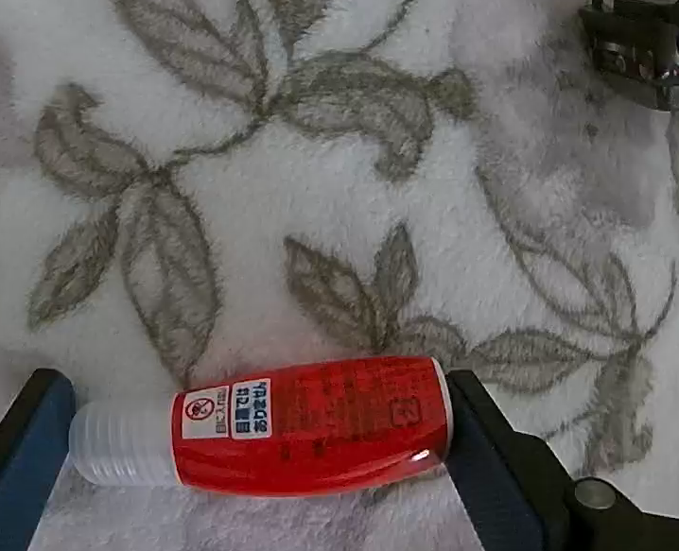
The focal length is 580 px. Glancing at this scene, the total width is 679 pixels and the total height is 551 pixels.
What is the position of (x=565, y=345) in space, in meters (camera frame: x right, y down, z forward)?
(0.056, 0.018, 0.136)

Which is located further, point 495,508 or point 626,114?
point 626,114

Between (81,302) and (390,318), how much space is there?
2.60 inches

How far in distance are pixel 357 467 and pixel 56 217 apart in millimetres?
79

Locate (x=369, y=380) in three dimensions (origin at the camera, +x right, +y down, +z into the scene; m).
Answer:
(0.006, 0.020, 0.111)

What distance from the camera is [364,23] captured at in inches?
4.74

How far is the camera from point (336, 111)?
0.396 feet

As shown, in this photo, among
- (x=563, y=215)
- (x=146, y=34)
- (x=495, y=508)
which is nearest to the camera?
(x=495, y=508)

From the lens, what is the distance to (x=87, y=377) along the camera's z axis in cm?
11.4

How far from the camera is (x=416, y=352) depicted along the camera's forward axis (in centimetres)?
12.8

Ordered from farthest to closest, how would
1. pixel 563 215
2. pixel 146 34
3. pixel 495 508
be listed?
pixel 563 215
pixel 146 34
pixel 495 508

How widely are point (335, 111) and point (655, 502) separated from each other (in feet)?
0.477

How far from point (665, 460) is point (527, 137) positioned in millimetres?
103

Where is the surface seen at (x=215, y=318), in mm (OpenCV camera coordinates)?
(-26, 9, 119)

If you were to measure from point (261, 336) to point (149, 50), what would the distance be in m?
0.066

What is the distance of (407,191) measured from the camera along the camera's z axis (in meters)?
0.125

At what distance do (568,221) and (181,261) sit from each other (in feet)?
0.298

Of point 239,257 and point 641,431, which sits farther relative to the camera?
point 641,431

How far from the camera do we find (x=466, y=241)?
0.422 feet

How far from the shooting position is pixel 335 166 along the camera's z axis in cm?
12.2

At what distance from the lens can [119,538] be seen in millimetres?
118

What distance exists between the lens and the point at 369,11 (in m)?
0.120

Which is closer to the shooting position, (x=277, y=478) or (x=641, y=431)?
(x=277, y=478)
